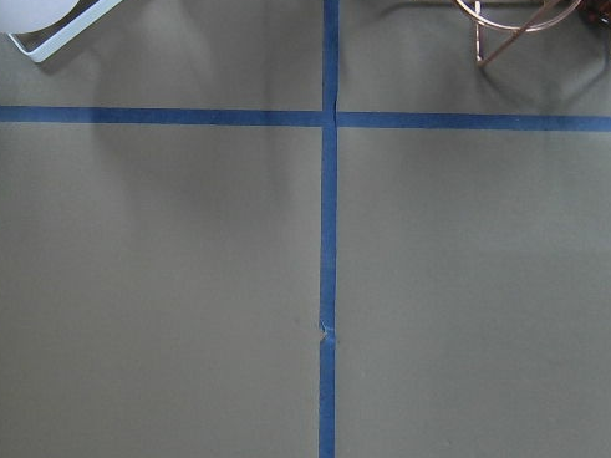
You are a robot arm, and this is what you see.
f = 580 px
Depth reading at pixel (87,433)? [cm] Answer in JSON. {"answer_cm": 35.1}
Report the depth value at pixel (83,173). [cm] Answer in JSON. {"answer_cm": 35.8}
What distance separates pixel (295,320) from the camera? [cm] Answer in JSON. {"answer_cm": 36.3}
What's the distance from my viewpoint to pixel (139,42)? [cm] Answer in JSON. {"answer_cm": 36.5}
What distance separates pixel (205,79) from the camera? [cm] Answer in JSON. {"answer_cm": 36.6}
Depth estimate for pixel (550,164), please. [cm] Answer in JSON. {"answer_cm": 37.9}
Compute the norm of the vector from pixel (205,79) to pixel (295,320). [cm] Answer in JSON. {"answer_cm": 16.2}
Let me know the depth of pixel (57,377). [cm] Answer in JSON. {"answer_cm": 35.1}
